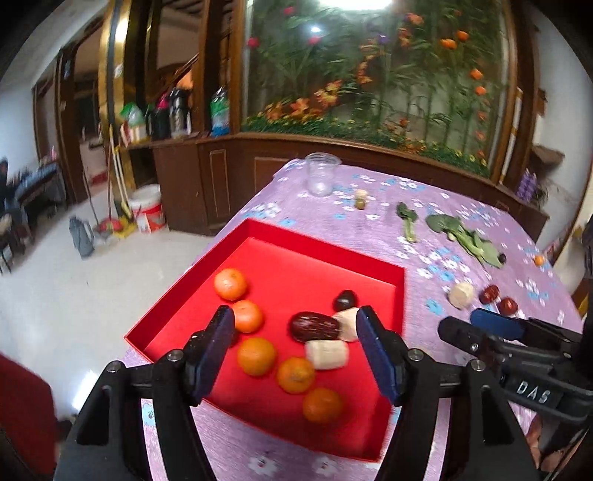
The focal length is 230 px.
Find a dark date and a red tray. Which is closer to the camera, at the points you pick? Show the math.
Dark date: pixel (305, 326), depth ≈ 19.9 cm
Red tray: pixel (293, 273), depth ≈ 29.3 cm
Compare the depths: 19.9 < 29.3
Closer to the camera: dark date
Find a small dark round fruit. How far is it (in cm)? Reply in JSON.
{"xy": [347, 299], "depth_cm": 23.9}
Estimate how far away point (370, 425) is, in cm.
14.6
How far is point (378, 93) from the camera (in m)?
1.04
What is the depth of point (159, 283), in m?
1.23
